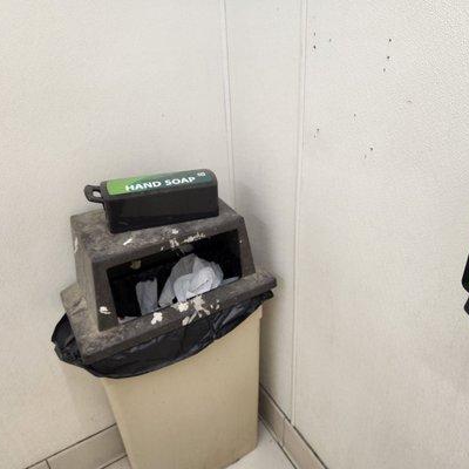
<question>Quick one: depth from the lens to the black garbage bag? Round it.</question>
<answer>108 cm</answer>
